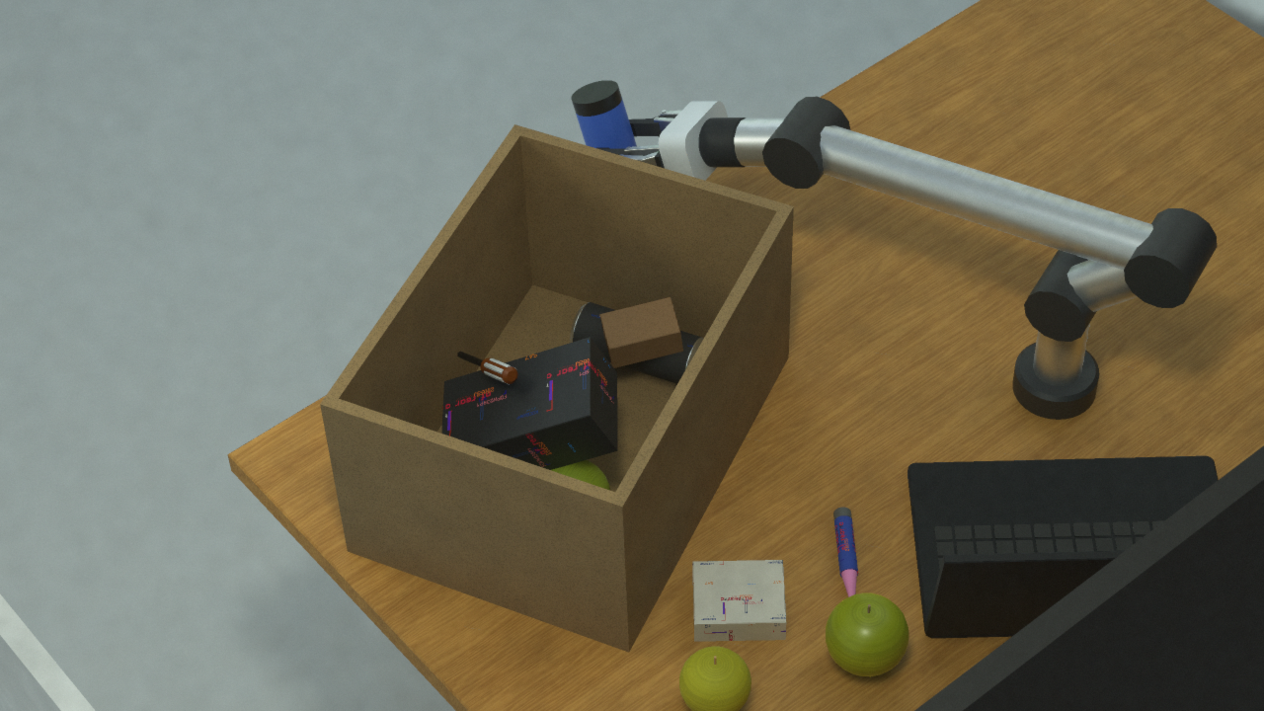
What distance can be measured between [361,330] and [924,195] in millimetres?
1282

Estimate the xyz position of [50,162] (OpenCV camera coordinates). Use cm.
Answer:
(-88.1, -29.3, 370.7)

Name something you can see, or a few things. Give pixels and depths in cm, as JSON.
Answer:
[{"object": "box", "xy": [539, 407], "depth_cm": 229.7}]

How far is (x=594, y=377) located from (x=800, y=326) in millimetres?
330

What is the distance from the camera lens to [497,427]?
2306 millimetres

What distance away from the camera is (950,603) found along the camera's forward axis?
2203 mm

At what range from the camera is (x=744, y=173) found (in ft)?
8.883

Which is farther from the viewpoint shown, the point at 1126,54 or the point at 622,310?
the point at 1126,54

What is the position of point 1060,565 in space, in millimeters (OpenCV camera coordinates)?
(371, 182, 2122)

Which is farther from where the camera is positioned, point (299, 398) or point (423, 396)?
point (299, 398)

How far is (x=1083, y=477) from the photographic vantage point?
2394 millimetres

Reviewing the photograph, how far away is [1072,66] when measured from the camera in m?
2.810

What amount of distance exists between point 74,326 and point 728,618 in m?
1.524

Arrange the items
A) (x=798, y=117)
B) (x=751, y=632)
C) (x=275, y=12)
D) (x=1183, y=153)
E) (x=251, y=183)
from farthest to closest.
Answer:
(x=275, y=12) → (x=251, y=183) → (x=1183, y=153) → (x=798, y=117) → (x=751, y=632)

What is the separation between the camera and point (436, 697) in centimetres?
304.5

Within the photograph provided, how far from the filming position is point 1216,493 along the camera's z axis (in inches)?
66.09

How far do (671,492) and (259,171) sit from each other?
1.600 m

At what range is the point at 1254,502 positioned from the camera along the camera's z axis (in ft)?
5.578
